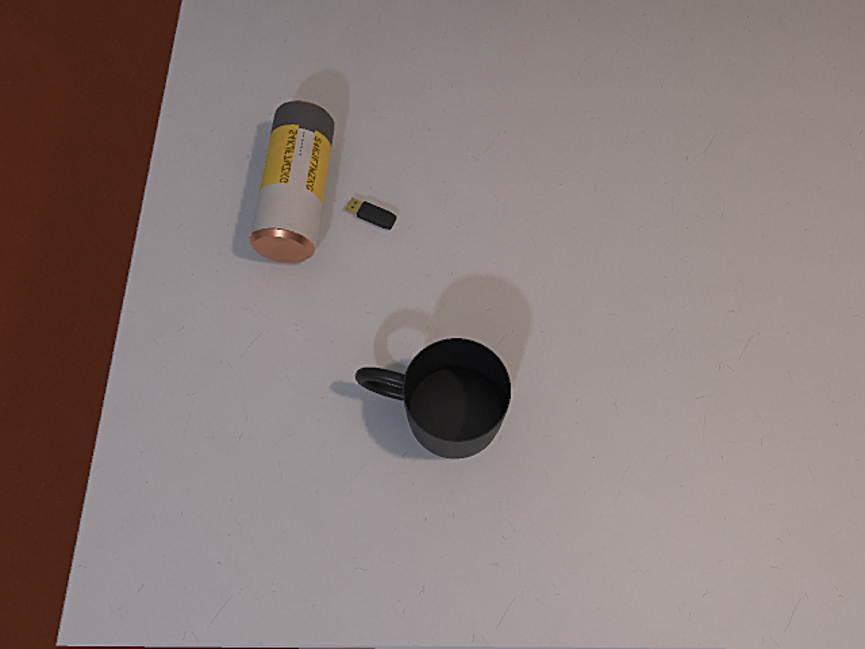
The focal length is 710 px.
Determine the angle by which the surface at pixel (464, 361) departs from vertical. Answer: 2 degrees
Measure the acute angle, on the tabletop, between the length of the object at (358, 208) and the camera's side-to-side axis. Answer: 26 degrees
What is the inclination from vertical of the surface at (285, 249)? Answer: 0 degrees
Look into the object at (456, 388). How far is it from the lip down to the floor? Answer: 6 centimeters
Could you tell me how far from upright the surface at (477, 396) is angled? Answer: 90 degrees
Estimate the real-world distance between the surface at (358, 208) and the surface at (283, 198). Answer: 7 centimeters
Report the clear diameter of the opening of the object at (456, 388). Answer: 7 centimeters
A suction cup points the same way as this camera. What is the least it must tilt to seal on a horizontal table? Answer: 23 degrees
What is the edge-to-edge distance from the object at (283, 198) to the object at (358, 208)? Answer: 2 centimeters
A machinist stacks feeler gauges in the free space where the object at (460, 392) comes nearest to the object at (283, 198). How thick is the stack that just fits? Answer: 11 centimeters
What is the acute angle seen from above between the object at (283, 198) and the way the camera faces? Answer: 5 degrees
